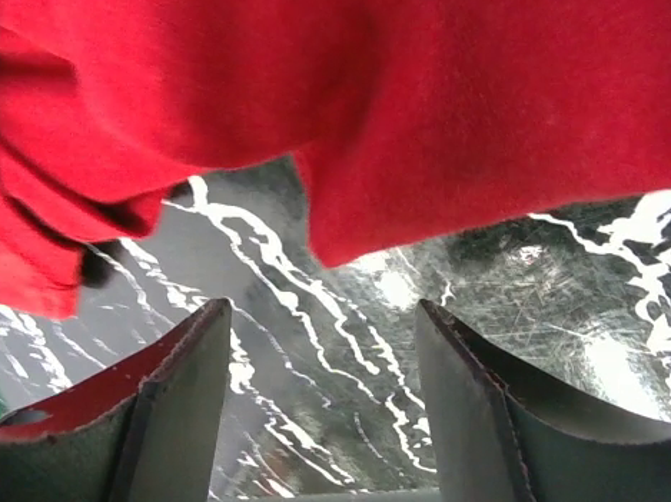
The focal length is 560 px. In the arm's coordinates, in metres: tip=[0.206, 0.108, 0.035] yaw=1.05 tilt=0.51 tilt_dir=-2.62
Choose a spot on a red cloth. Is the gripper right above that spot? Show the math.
Red cloth: pixel (462, 60)
Spot straight below the gripper: (361, 259)
Offset right in the image ≈ 0.032 m
Offset up in the image ≈ 0.076 m
Image right, in the arm's axes = (cos(yaw), sin(yaw)) = (cos(1.05), sin(1.05)) = (0.498, 0.867)
Image up, in the arm's axes = (-sin(yaw), cos(yaw)) = (-0.867, 0.498)
Move = offset right × image right + offset up × image up = 0.032 × (0.498, 0.867) + 0.076 × (-0.867, 0.498) = (-0.050, 0.066) m
New position = tip + move = (0.206, 0.108) + (-0.050, 0.066) = (0.156, 0.174) m
Distance to move = √((-0.050)² + 0.066²) = 0.083 m
Lined up (within 0.02 m)? 0.083 ≥ 0.02, so no
